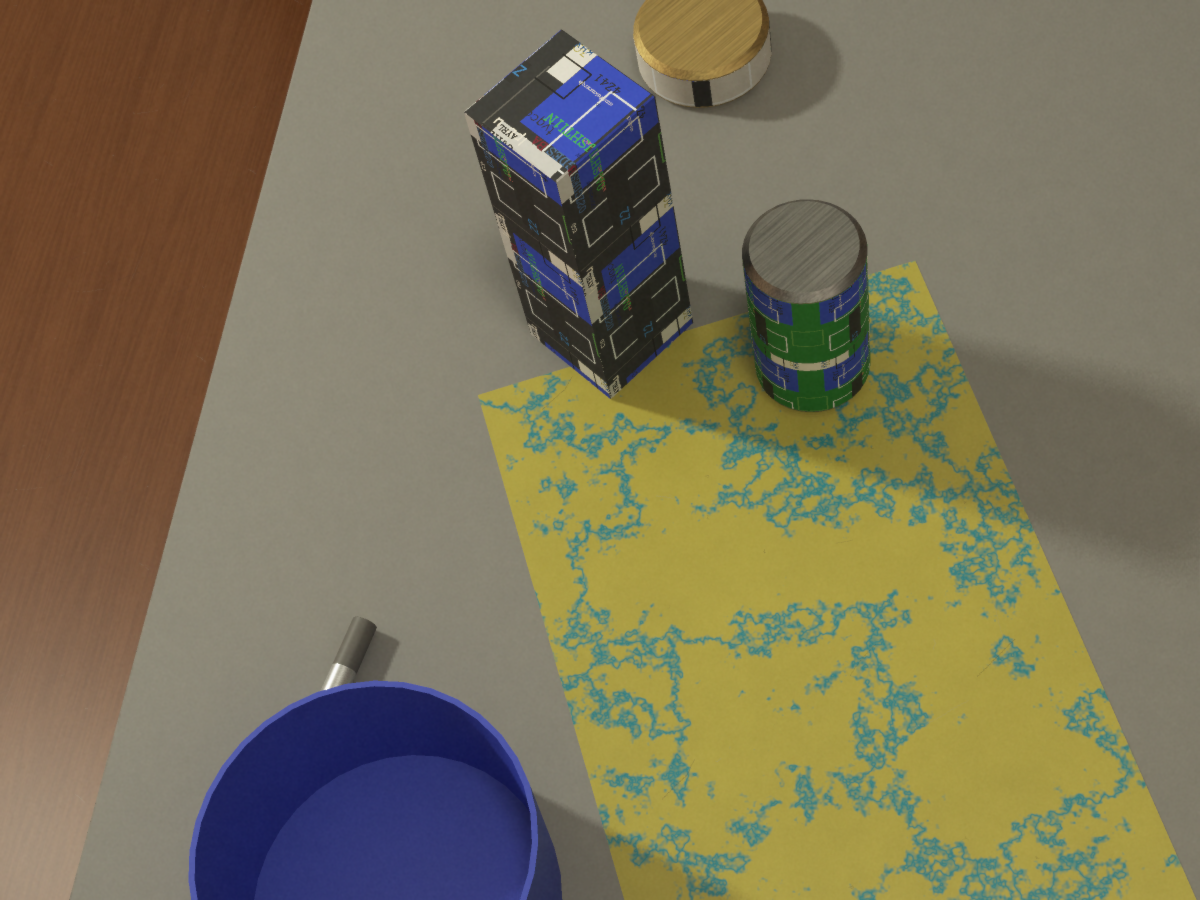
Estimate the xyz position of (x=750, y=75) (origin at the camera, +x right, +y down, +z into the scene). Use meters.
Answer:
(0.093, -0.232, 1.254)

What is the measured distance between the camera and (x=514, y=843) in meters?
1.049

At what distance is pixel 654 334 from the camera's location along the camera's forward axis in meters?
1.165

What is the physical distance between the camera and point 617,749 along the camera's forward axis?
1.071m

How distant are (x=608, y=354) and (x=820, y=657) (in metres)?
0.208

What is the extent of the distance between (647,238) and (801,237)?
0.084 m

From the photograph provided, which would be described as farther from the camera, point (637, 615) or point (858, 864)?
point (637, 615)

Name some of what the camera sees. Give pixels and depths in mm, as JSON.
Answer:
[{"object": "can", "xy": [702, 49], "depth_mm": 1247}]

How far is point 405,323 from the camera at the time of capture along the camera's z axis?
4.002ft

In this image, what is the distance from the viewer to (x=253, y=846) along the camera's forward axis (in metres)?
1.046

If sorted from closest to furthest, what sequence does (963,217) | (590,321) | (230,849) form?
(230,849) → (590,321) → (963,217)

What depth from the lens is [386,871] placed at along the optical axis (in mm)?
1051

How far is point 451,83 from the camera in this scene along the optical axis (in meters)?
1.305

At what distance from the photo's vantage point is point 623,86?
1013mm

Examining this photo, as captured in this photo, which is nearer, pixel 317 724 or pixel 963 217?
pixel 317 724

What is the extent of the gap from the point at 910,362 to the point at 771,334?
112mm

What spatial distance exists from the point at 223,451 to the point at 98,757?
3.266 feet

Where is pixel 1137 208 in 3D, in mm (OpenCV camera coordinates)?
(317, -142, 1191)
